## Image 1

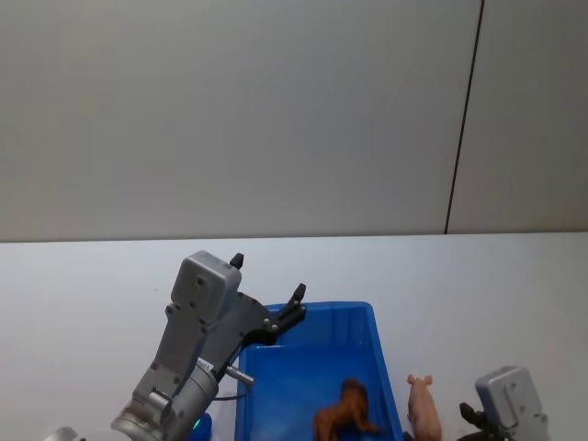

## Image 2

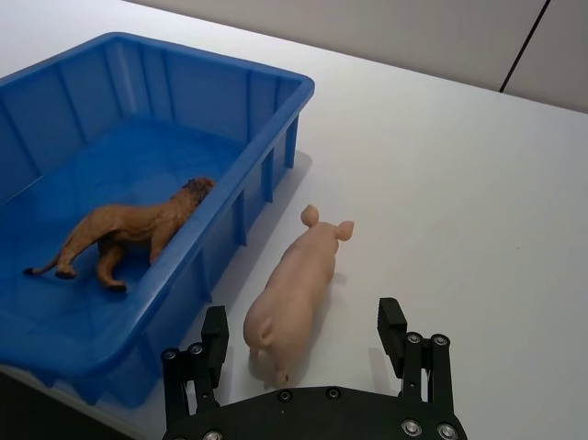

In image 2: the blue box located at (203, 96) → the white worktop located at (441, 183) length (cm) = 21.9
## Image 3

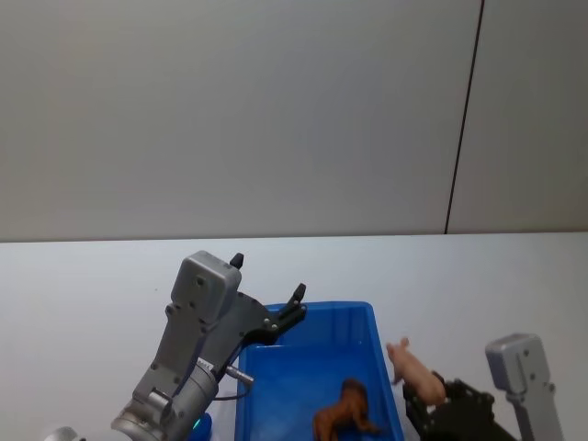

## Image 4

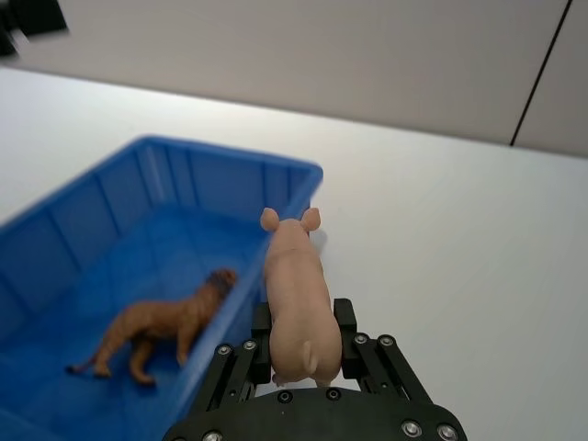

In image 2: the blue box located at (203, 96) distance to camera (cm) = 30.6
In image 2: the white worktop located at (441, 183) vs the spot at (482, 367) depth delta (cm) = 11.4
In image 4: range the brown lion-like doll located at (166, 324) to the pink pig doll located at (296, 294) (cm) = 10.9
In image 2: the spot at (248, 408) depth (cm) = 10.7
